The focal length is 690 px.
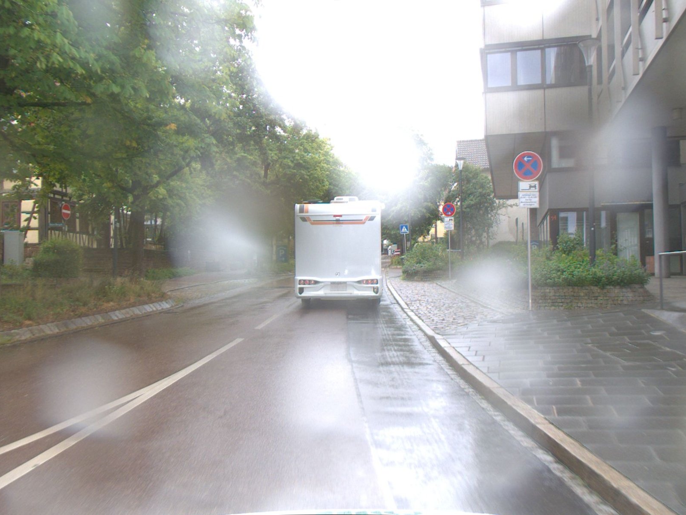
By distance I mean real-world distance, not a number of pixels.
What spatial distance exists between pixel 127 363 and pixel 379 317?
8912 mm

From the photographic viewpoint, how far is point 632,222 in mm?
27746

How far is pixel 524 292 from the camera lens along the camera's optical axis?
51.6 ft

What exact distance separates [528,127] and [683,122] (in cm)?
747

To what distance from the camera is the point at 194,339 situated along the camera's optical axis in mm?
11381

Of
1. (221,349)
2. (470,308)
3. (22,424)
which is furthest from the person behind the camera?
(470,308)

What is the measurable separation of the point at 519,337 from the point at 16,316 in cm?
888

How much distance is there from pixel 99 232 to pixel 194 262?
260 inches

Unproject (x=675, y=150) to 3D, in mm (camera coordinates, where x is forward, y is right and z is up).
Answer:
(27317, 13026, 3992)

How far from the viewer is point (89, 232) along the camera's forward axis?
37.9 m

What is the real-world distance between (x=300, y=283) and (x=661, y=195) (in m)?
12.3

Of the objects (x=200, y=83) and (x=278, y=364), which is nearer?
(x=278, y=364)

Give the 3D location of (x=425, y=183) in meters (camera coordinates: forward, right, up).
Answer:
(58.15, 6.95, 5.92)

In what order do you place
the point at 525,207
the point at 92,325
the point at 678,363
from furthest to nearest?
the point at 525,207 → the point at 92,325 → the point at 678,363

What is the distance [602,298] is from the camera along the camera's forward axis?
14.4 m

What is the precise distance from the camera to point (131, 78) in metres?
12.0

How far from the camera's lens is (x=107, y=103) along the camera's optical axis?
15.9 m

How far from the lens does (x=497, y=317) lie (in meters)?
13.2

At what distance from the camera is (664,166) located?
27.4 m

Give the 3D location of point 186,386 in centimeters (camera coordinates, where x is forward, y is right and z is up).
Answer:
(749, -170, -133)

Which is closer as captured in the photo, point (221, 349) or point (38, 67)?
point (221, 349)

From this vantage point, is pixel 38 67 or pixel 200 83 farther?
pixel 200 83

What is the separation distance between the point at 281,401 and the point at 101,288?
39.9ft
